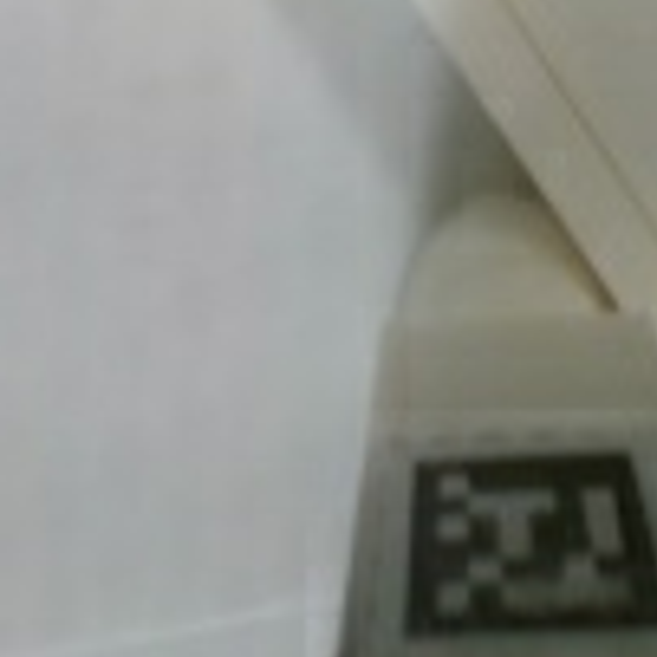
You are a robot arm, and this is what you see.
1. please estimate depth for pixel (x=653, y=315)
Use inches.
~4.7 inches
2. Measure the straight-line distance from pixel (x=471, y=120) to pixel (x=406, y=159). Use inches.
~0.4 inches
3. distance from camera to pixel (x=81, y=621), in inches?
~6.2 inches
4. What is the depth value of pixel (x=406, y=159), in inches?
~5.6 inches
5. What's the distance to pixel (x=9, y=269) from the camera position, in inches?
~6.0 inches
6. What's the range from the camera to pixel (x=211, y=42), in inches?
~5.7 inches
7. Find the distance between pixel (x=471, y=120) and the camera. Use inches.
~5.5 inches
